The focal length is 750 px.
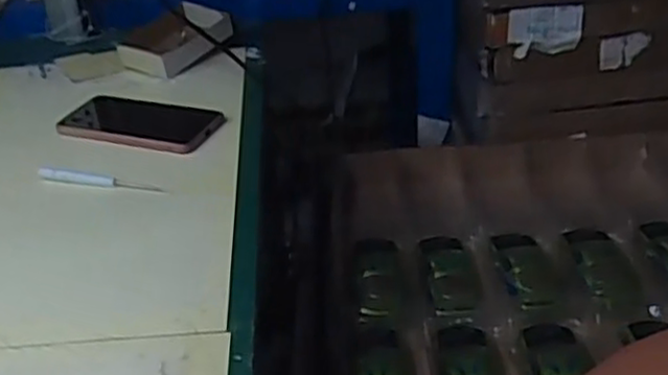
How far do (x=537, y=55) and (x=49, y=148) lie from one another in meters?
0.598

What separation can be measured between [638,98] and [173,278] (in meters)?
0.685

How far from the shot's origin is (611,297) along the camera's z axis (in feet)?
2.473

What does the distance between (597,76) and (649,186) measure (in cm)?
15.6

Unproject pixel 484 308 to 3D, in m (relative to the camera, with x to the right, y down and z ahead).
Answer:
(0.148, 0.120, 0.751)

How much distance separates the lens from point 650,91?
3.178 feet

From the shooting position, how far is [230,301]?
519 millimetres

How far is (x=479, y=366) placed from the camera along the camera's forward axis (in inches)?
26.36

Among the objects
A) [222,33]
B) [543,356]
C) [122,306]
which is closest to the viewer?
[122,306]

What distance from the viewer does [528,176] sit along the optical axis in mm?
986

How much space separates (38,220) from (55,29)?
0.438 meters

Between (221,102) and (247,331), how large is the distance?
0.337 metres

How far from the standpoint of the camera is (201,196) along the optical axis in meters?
0.636

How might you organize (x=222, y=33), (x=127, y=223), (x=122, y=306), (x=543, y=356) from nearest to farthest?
(x=122, y=306) → (x=127, y=223) → (x=543, y=356) → (x=222, y=33)

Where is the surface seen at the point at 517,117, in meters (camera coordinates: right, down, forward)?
(0.234, -0.090, 0.968)

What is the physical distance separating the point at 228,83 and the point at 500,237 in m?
0.344

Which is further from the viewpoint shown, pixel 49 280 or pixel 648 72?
pixel 648 72

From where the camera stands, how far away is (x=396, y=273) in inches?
31.23

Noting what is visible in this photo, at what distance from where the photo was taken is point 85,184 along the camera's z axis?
661mm

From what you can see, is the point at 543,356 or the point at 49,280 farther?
the point at 543,356

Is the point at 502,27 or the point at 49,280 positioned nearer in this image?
the point at 49,280

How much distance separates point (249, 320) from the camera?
0.507 meters

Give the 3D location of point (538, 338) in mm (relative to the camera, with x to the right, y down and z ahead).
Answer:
(190, 141, 711)
